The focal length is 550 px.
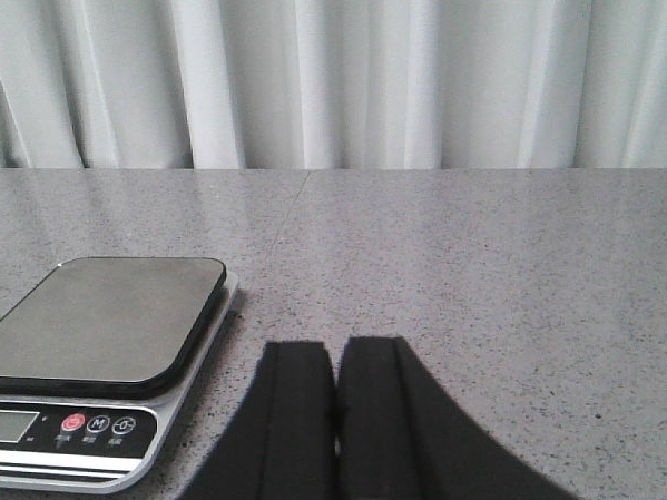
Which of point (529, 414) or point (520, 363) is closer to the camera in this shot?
point (529, 414)

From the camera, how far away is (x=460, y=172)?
0.69m

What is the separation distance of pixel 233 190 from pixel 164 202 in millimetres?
81

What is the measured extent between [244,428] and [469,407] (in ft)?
0.92

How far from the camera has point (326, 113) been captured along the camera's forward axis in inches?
27.30

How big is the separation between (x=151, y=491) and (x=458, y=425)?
25.9 centimetres

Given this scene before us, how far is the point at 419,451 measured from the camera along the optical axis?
0.255ft

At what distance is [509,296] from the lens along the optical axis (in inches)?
17.22

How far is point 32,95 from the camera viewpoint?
28.78 inches

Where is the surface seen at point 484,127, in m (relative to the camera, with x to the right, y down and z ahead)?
(0.190, -0.154, 0.691)

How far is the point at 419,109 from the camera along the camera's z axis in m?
0.67

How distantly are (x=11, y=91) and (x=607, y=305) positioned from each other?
75.0 centimetres

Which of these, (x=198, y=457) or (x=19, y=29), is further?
(x=19, y=29)

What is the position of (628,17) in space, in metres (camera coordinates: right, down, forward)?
(0.327, -0.259, 0.613)

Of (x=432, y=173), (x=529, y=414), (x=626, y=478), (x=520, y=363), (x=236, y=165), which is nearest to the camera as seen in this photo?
(x=626, y=478)

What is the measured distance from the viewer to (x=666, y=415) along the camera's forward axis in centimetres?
32.5

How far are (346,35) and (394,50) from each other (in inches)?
2.42

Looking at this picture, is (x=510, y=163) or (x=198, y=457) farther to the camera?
(x=510, y=163)

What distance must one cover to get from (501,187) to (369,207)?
0.16 meters

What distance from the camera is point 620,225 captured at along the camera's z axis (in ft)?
1.76

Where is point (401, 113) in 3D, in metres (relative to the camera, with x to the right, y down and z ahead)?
(0.085, -0.172, 0.686)

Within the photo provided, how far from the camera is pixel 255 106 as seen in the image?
0.73 metres

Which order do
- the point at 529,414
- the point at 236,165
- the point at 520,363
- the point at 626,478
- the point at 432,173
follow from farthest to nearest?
1. the point at 236,165
2. the point at 432,173
3. the point at 520,363
4. the point at 529,414
5. the point at 626,478
